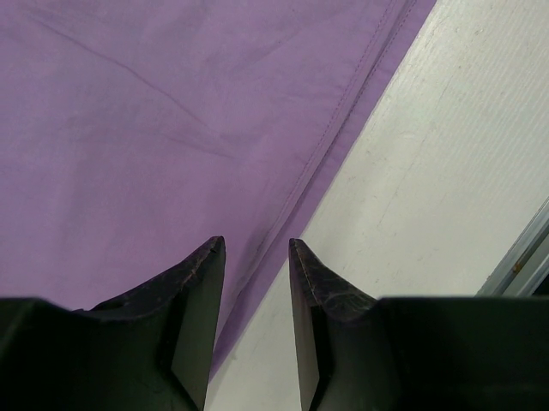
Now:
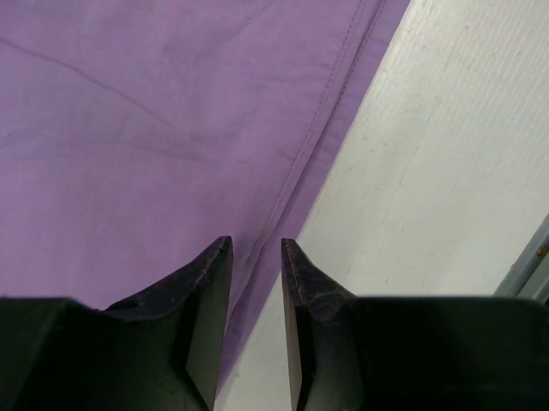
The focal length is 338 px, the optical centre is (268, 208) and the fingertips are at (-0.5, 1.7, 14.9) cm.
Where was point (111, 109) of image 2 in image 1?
[157, 106]
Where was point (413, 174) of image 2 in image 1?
[407, 186]
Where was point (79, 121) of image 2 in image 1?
[128, 113]
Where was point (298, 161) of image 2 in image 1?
[310, 165]
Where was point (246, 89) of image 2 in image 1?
[271, 100]
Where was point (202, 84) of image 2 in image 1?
[235, 93]
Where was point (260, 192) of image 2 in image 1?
[274, 191]
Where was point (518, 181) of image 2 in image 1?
[497, 201]
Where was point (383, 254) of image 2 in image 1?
[375, 257]
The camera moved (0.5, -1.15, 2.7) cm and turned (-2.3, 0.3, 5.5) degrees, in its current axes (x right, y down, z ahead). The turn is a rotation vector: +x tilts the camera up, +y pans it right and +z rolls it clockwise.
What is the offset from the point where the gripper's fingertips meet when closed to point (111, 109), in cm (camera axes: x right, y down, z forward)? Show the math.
Same point in image 1: (157, 106)
Lens distortion: small
With the camera's turn undone = (157, 106) rotated by (2.3, -0.3, -5.5) degrees = (144, 102)
Parallax in x = 144 - 111 = 33 px
Pixels from centre = 144 - 268 = -124 px
Depth = (focal length * move right - pixels from centre * move ahead) / parallax = (338 * 0.5 - (-124) * 2.7) / 33 = (169 - (-334.8)) / 33 = 503.8 / 33 = 15.3 cm
Right of the camera = (x - centre x) * depth / focal length = (111 - 268) * 15.3 / 338 = -7.1 cm
Down from the camera = (y - centre y) * depth / focal length = (109 - 208) * 15.3 / 338 = -4.5 cm
From the fingertips = (right, down, depth) - fingertips = (-7.1, -4.5, 15.3) - (-0.5, 1.7, 14.9) = (-6.6, -6.2, 0.4) cm
Would the fingertips close on that exact spot? no
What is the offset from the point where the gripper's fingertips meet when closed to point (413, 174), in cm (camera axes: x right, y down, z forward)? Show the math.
Same point in image 1: (407, 186)
Lens distortion: small
With the camera's turn undone = (407, 186) rotated by (2.3, -0.3, -5.5) degrees = (402, 159)
Parallax in y = 159 - 174 = -15 px
Pixels from centre = 159 - 208 = -49 px
Depth = (focal length * move down - pixels from centre * move ahead) / parallax = (338 * (-1.15) - (-49) * 2.7) / (-15) = (-388.7 - (-132.3)) / (-15) = -256.4 / (-15) = 17.1 cm
Right of the camera = (x - centre x) * depth / focal length = (413 - 268) * 17.1 / 338 = 7.3 cm
Down from the camera = (y - centre y) * depth / focal length = (174 - 208) * 17.1 / 338 = -1.7 cm
From the fingertips = (right, down, depth) - fingertips = (7.3, -1.7, 17.1) - (-0.5, 1.7, 14.9) = (7.8, -3.4, 2.2) cm
Would the fingertips close on that exact spot? no
